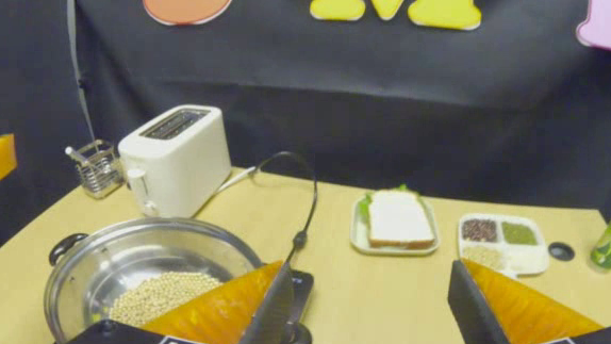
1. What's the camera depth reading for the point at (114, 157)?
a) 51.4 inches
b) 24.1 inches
b
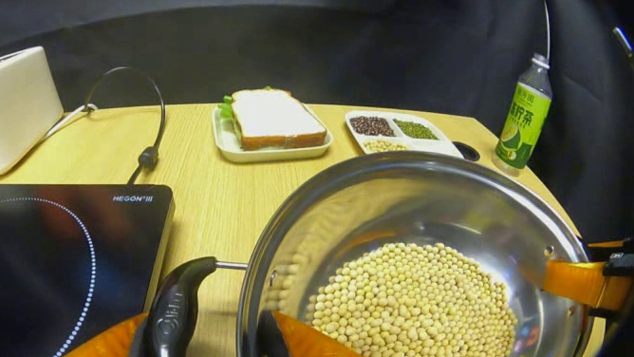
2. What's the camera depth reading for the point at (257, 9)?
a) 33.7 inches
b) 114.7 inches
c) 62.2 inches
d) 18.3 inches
d
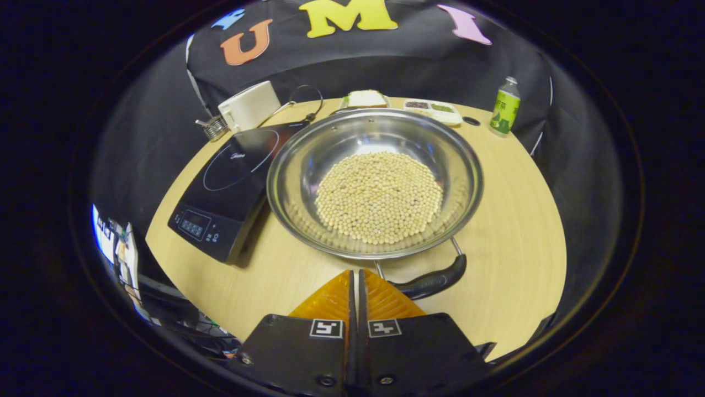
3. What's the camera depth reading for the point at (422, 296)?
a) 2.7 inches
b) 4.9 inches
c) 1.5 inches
b
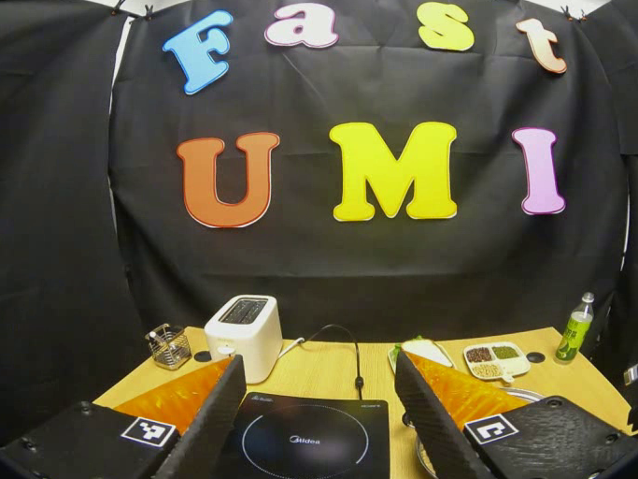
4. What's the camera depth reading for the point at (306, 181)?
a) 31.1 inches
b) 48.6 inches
a
